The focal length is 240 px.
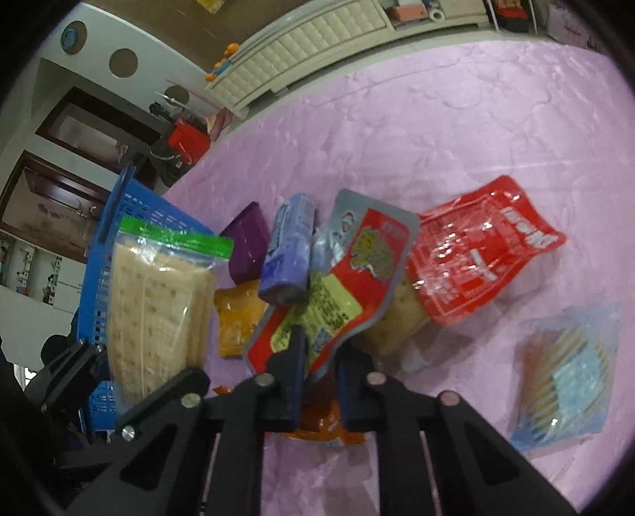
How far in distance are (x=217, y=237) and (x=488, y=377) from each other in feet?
0.489

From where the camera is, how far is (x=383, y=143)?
0.167 meters

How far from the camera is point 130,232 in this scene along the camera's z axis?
0.306 feet

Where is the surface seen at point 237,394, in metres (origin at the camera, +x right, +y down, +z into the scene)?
(-0.027, 0.042, 0.071)

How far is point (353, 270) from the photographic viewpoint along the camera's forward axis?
0.360 feet

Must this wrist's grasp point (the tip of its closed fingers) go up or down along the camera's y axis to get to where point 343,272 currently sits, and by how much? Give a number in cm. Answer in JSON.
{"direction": "up", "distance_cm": 3.5}

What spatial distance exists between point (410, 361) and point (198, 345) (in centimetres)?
10.6

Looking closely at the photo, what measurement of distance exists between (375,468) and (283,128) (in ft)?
1.078

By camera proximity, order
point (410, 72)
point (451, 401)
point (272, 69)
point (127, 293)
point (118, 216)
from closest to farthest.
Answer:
1. point (451, 401)
2. point (127, 293)
3. point (118, 216)
4. point (410, 72)
5. point (272, 69)

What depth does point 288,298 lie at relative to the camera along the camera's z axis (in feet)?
0.427

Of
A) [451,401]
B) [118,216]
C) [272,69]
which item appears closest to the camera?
[451,401]

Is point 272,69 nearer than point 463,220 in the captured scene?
No

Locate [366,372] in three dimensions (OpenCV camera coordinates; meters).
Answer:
(0.018, 0.039, 0.086)

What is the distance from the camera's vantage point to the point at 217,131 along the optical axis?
5.046 feet

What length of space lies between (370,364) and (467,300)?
0.169 feet

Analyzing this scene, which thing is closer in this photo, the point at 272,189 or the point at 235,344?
the point at 235,344

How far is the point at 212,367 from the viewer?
0.201m

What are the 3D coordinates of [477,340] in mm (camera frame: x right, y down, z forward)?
(81, 36, 101)

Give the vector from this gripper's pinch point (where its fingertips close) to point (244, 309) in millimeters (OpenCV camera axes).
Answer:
(-60, -5, 55)

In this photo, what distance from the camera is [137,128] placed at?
2209 millimetres

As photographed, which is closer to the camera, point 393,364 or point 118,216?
point 393,364

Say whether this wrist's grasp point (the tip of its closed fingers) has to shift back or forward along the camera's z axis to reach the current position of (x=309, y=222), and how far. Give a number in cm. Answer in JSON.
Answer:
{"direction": "forward", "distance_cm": 2.7}

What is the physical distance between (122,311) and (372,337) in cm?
12.8

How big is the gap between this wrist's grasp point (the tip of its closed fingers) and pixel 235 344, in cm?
8.8

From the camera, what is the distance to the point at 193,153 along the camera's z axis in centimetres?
152.7

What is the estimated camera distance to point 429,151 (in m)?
0.143

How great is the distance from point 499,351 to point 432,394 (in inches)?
1.64
